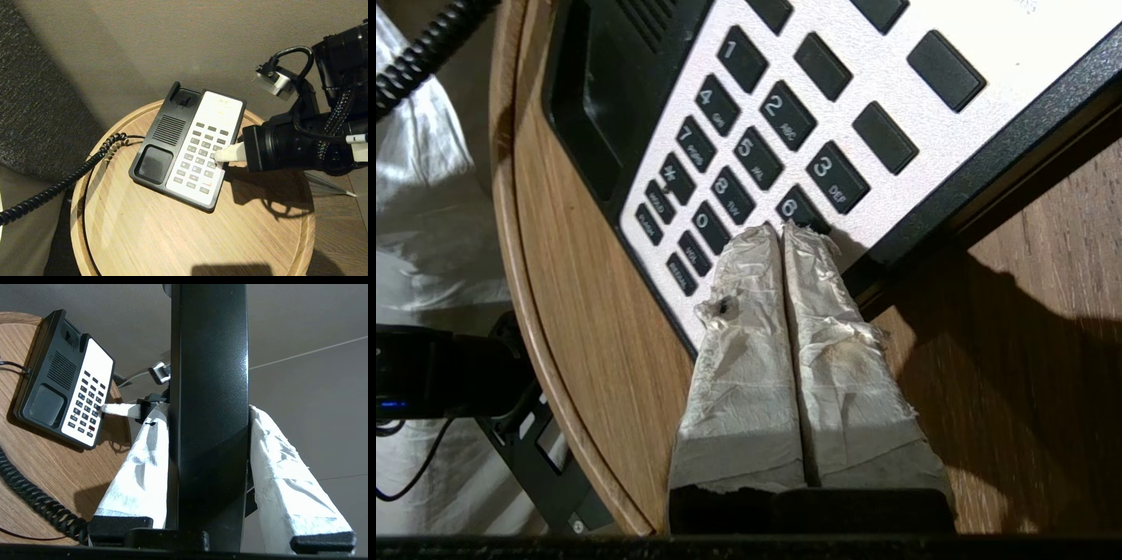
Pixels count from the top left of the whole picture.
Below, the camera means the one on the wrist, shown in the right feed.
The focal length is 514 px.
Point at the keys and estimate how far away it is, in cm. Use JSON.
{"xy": [748, 154], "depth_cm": 13.5}
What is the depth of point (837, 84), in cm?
11.0
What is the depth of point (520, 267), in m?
0.334
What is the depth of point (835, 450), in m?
0.068
